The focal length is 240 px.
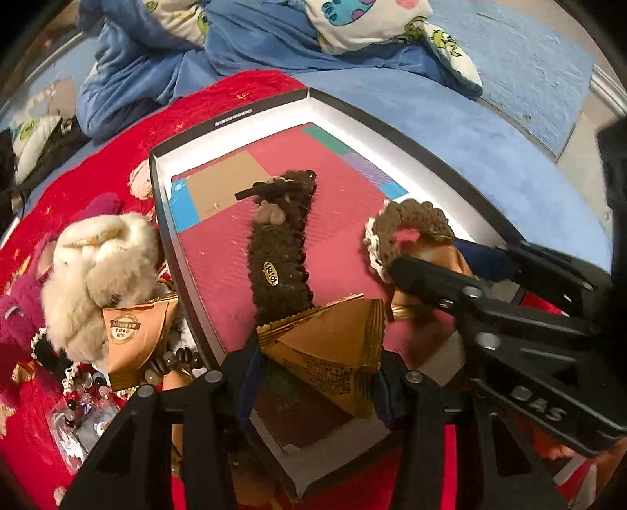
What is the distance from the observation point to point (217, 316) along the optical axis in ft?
0.454

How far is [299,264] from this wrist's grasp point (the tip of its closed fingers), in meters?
0.038

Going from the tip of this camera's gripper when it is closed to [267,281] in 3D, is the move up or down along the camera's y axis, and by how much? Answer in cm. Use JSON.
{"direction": "up", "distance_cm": 2.8}

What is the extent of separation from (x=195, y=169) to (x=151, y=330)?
18.1 cm

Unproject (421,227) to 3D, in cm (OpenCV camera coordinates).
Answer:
(7.1, -2.7, 14.7)

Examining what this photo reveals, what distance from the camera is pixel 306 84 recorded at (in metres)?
0.374

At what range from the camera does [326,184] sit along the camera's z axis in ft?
0.636

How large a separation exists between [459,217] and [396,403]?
161mm

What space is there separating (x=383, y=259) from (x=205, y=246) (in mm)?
125

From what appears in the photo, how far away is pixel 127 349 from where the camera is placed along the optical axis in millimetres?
87

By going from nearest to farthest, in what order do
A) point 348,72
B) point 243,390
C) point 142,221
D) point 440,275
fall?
point 243,390, point 440,275, point 142,221, point 348,72

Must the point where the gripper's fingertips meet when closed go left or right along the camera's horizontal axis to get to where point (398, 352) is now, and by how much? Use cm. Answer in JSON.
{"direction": "right", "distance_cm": 4.9}

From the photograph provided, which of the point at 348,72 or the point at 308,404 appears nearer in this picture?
the point at 308,404

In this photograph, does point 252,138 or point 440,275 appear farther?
point 252,138

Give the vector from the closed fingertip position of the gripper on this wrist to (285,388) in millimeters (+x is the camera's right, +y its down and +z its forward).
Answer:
(-15, 29, -14)

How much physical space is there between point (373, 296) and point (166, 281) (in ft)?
0.414

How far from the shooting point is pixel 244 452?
0.085 m

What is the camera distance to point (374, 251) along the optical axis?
0.478ft

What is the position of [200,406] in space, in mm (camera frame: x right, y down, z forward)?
(-36, 43, 60)

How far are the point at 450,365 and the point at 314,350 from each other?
0.282 ft

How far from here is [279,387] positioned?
0.117 metres

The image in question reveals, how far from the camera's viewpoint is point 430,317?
0.446ft

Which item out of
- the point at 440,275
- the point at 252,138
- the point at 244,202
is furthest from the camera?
the point at 252,138

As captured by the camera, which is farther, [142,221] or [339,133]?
[339,133]

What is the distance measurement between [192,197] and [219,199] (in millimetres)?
30

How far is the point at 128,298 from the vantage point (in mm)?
104

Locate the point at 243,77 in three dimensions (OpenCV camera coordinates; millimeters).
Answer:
(-146, -395, 366)
